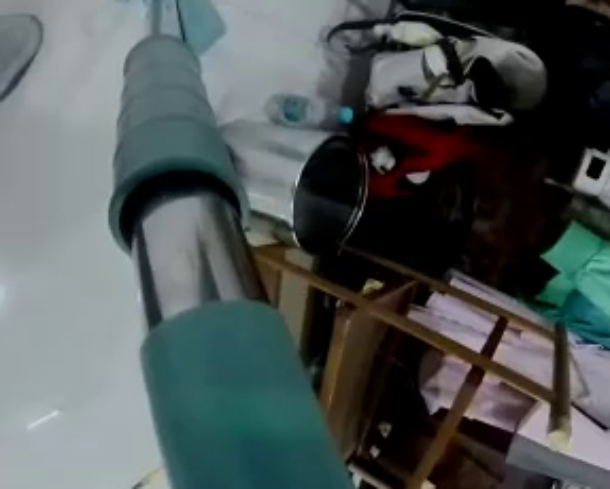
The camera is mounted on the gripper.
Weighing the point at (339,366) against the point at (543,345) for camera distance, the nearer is the point at (339,366).
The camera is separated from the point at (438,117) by 648 mm.
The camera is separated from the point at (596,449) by 390 mm.
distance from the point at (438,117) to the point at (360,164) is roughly 199 mm
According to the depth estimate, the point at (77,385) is 552 mm from the camera.
